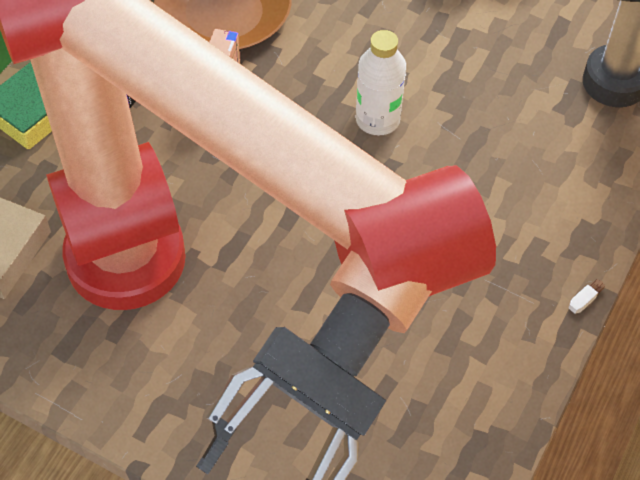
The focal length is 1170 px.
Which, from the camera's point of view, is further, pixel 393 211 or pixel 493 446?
pixel 493 446

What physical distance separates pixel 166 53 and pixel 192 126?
0.063 m

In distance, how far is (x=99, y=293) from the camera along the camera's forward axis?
1.234 metres

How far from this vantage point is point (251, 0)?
1.509 metres

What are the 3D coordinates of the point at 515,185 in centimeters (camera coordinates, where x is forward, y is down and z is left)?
(135.7, -6.3, -22.7)

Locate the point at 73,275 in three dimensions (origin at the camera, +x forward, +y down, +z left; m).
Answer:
(1.244, 0.038, 0.263)

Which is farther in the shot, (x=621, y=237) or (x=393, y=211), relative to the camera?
(x=621, y=237)

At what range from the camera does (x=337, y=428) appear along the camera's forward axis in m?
0.957

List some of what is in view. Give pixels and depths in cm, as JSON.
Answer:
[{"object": "bottle", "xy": [380, 85], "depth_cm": 132.0}]

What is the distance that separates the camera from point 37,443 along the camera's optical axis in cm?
201.2

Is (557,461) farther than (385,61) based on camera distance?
Yes

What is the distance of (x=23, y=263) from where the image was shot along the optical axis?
1.277 metres

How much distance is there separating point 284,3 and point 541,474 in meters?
0.963

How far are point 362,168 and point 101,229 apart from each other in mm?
318

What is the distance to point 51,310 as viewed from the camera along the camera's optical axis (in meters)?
1.259

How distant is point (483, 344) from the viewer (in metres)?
1.242

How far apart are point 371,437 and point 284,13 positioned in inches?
22.58

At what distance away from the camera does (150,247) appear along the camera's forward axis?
124.1 centimetres
